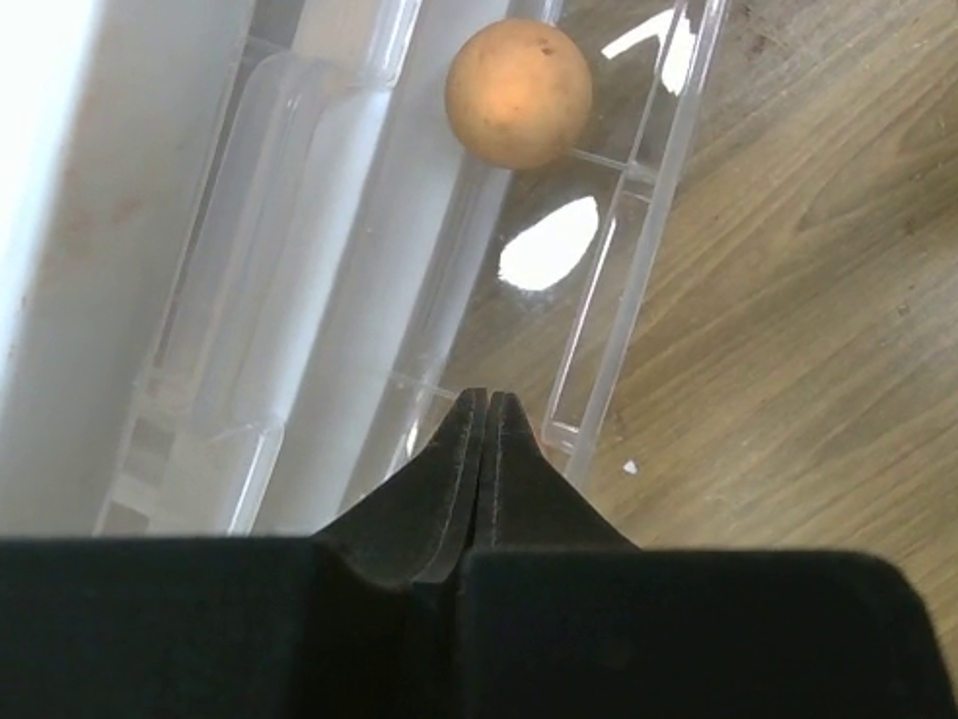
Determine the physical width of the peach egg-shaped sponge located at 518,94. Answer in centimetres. Something like 3.8 centimetres.
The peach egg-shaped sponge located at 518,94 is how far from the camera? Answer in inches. 7.4 inches or so.
